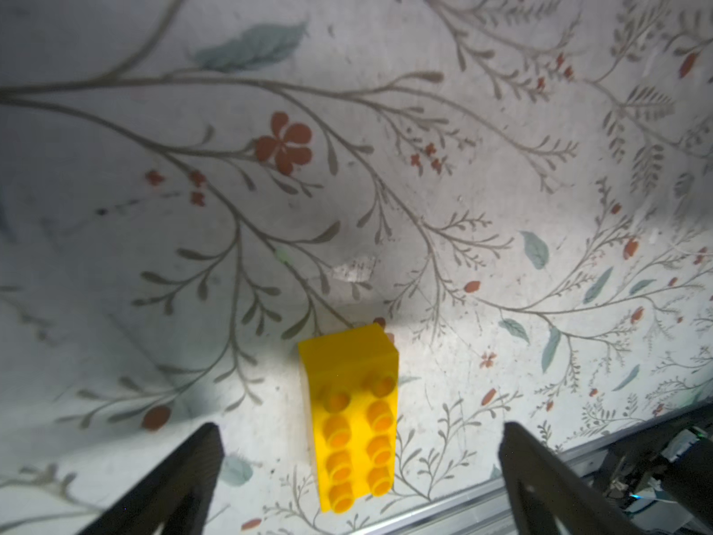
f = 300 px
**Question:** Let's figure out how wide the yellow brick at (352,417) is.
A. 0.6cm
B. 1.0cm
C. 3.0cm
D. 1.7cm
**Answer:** C

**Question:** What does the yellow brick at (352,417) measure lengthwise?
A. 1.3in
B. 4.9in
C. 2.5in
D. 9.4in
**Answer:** C

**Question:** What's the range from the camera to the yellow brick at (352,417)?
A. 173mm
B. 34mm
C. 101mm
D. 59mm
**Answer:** C

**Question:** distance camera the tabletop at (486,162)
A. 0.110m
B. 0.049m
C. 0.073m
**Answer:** A

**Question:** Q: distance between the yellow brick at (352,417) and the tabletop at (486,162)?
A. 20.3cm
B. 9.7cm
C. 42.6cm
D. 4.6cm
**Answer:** B

